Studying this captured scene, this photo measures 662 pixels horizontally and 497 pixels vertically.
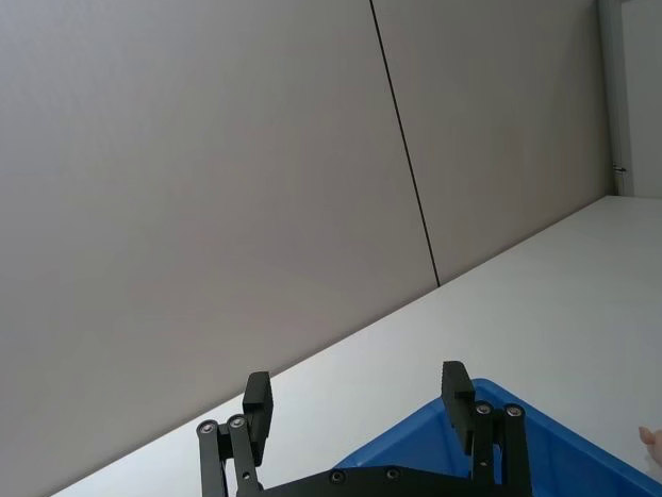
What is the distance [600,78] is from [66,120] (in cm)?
84.4

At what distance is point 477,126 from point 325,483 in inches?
24.59

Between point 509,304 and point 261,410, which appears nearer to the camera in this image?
point 261,410

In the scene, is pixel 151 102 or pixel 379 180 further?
pixel 379 180

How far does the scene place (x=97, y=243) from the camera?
43.9 centimetres

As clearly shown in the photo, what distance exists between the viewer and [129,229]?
451mm

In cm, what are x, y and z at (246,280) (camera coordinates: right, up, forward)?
(-10.4, -3.9, 52.1)

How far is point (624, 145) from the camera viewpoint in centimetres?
74.5

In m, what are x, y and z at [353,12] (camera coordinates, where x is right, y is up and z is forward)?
(0.029, 0.303, 0.528)

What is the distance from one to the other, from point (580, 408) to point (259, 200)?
39.6 cm

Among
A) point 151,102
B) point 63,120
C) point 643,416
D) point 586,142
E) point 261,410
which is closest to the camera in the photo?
point 261,410

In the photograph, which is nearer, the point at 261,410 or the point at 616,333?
the point at 261,410

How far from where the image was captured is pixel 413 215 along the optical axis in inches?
24.32

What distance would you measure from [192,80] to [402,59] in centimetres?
28.6

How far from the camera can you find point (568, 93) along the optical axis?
0.718 metres

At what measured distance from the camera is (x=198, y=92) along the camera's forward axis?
46.2 cm

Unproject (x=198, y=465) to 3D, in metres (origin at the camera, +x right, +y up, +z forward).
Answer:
(-0.138, -0.226, 0.440)

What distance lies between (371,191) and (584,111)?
46.7 centimetres

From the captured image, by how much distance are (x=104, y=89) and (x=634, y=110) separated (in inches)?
31.90

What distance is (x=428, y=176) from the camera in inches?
24.35

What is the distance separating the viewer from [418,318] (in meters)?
0.592

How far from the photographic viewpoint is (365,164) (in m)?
0.568

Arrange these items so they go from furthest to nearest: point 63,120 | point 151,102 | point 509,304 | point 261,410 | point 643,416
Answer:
1. point 509,304
2. point 151,102
3. point 63,120
4. point 643,416
5. point 261,410
